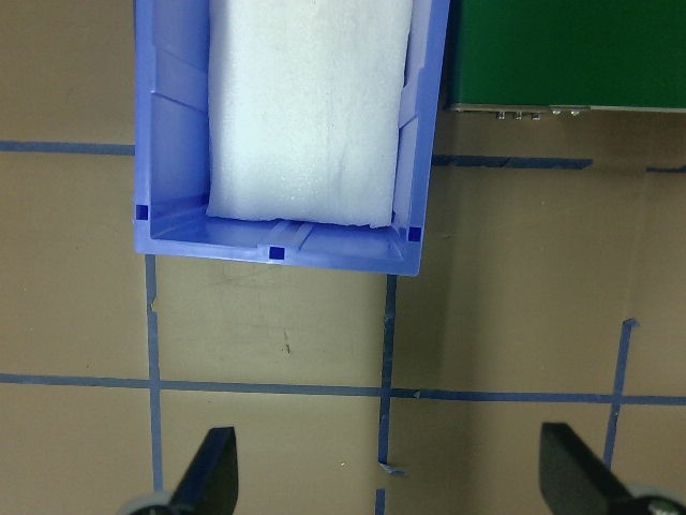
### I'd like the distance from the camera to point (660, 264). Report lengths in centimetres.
49.4 cm from the camera.

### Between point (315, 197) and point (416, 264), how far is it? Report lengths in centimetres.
Somewhere around 13.8 cm.

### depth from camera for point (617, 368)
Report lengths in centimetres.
It's about 51.5 cm away.

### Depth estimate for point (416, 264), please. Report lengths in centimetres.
It's roughly 35.0 cm from the lens.

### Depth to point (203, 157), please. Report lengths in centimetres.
About 43.7 cm from the camera.

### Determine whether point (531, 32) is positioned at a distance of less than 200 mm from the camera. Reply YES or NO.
NO

